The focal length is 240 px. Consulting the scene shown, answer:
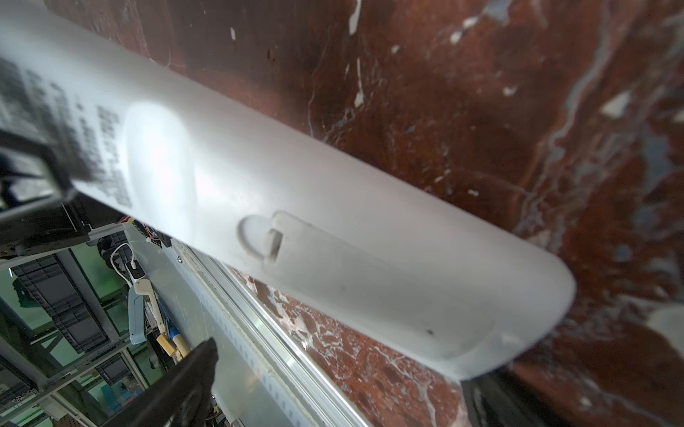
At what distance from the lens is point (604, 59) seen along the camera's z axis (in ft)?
0.165

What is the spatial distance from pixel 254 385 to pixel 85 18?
44.2 cm

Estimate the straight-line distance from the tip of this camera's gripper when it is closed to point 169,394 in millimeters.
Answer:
52

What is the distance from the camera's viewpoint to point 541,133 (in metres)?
0.060

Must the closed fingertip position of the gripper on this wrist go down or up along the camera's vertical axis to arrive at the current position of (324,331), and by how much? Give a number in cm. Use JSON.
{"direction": "down", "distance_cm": 2.1}

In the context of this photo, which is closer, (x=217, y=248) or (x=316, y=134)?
(x=217, y=248)

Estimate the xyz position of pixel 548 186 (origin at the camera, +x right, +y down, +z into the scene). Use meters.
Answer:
(0.056, -0.007, 0.063)

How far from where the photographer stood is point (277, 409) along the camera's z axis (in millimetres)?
275

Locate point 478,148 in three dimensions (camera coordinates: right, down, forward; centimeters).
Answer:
(4.2, -1.8, 7.0)

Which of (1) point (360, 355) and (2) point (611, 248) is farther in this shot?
(1) point (360, 355)

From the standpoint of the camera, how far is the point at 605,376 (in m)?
0.068

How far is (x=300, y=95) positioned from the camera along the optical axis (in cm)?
10.5

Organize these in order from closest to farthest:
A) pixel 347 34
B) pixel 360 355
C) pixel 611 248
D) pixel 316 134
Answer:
pixel 611 248 → pixel 347 34 → pixel 316 134 → pixel 360 355

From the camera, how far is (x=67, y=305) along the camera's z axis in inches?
67.67

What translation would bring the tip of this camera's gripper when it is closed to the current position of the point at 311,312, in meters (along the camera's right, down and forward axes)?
(-0.014, 0.010, 0.067)

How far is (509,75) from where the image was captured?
60 millimetres

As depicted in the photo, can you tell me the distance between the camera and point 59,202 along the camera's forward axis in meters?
0.072

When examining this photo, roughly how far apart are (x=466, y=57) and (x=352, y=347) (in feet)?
0.463

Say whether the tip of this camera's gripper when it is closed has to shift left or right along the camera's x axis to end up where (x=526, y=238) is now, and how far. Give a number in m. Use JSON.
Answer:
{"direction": "right", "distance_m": 0.057}

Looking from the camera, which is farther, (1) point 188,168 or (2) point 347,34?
(2) point 347,34

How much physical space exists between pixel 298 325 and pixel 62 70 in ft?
0.555

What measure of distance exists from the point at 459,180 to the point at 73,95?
0.108 meters

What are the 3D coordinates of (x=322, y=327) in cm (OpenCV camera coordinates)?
(-0.7, 6.9, 15.9)

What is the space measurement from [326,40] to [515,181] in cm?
7.7

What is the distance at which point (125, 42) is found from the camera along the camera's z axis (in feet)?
0.707

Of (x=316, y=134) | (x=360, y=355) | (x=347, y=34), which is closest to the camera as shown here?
(x=347, y=34)

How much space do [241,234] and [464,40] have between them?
0.077 metres
